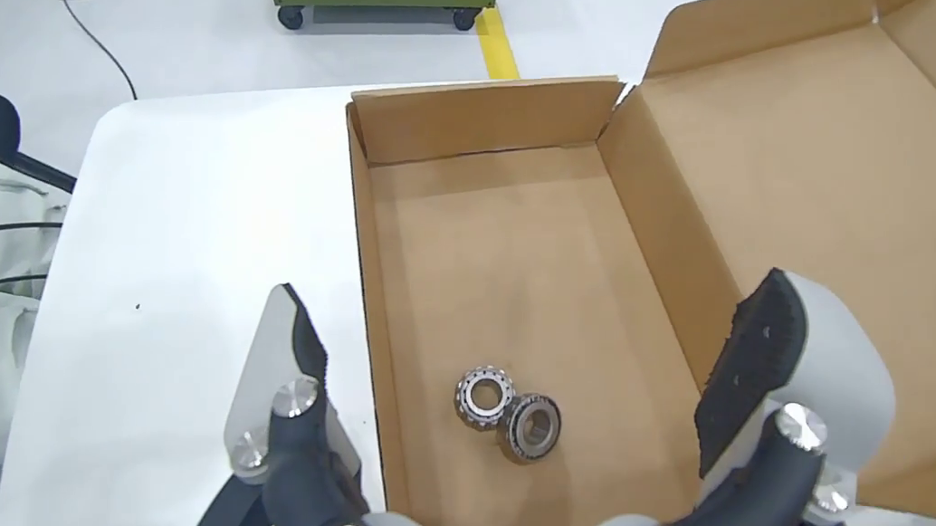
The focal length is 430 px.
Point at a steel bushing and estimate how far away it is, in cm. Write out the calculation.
Location: (482, 399)
Opposite edges: (466, 423), (499, 368)
Apparent span = √((499 - 466)² + (423 - 368)²) = 64 px
Actual span ≈ 3.7 cm
Distance = focal length × actual span / apparent span = 430 × 3.7 / 64 = 24.9 cm
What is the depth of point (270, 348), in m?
0.09
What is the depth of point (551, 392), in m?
0.28
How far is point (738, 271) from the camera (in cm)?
26.4
